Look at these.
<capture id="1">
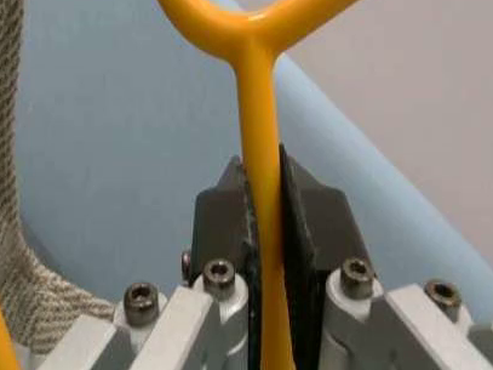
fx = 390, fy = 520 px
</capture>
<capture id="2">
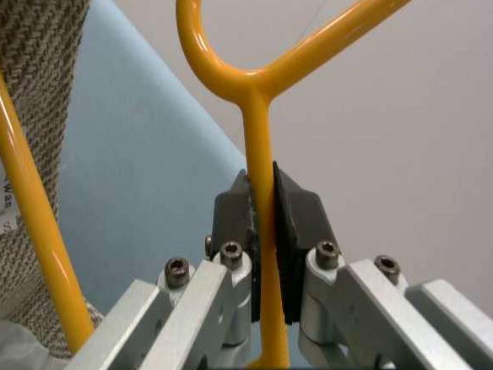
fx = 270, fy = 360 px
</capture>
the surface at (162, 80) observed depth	55.4 cm
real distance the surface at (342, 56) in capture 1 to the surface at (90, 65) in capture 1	38.3 cm
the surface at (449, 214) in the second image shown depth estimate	56.6 cm
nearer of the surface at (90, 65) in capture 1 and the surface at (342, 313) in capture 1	The surface at (342, 313) in capture 1
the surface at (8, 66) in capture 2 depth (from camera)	12.1 cm
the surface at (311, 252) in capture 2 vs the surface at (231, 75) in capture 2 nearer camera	The surface at (311, 252) in capture 2
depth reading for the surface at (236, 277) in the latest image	8.4 cm
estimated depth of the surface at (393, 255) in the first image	49.6 cm
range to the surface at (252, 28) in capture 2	64.3 cm
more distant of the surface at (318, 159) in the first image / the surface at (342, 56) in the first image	The surface at (342, 56) in the first image
